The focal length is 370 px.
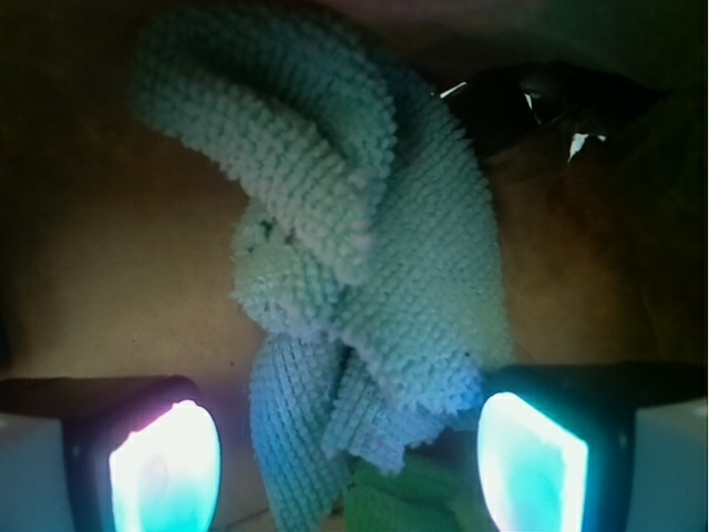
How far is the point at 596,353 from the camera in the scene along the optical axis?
0.08 meters

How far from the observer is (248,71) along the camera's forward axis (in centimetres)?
5.3

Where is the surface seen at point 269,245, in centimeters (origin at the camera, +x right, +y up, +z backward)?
(-1.1, 0.4, -6.1)

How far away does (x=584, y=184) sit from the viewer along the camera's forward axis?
7.0 cm

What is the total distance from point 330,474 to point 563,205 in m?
0.07

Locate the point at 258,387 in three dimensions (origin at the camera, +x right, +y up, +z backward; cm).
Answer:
(-1.4, -2.2, -6.7)

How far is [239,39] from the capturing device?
0.05 meters

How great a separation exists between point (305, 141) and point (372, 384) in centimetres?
4.0

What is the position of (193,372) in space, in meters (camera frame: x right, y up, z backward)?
(-0.033, -0.023, -0.082)

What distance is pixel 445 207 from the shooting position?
0.06 metres

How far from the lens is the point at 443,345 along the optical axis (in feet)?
0.20

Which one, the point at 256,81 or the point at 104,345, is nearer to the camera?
the point at 256,81

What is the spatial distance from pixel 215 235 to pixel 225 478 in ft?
0.18

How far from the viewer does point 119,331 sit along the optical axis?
0.08 meters

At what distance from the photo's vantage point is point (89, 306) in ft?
0.25

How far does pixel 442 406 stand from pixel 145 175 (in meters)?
0.07

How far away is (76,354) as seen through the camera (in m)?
0.08

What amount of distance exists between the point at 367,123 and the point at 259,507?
8.3 centimetres

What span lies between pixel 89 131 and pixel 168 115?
0.03 m

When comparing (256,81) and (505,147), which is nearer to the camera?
(256,81)
